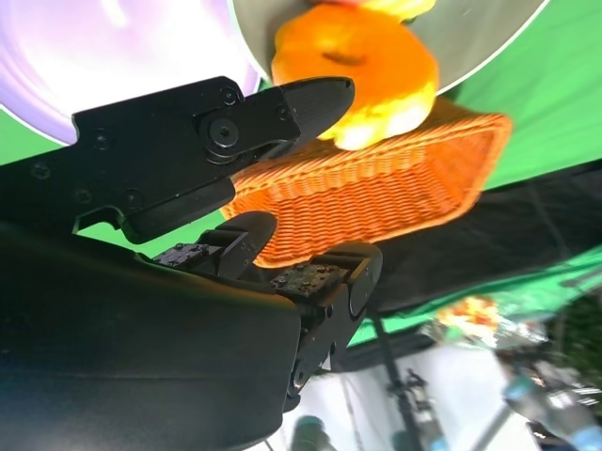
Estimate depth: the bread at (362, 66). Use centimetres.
22.1 centimetres
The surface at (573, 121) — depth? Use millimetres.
510 millimetres
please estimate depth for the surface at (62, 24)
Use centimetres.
24.8 centimetres
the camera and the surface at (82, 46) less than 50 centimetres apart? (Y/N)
Y
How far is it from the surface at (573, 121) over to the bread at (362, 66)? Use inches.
17.8 inches
